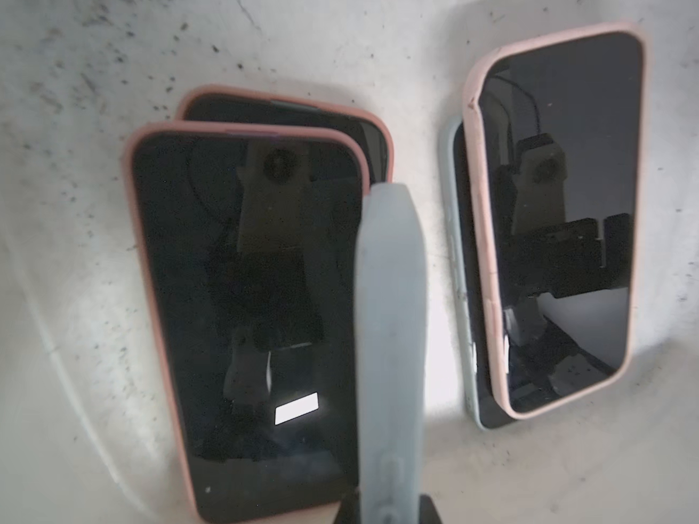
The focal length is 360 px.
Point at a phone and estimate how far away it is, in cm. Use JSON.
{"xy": [553, 96], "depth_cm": 13.2}
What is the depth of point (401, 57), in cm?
12.8
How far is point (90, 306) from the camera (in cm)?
12.8
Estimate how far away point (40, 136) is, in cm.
11.0
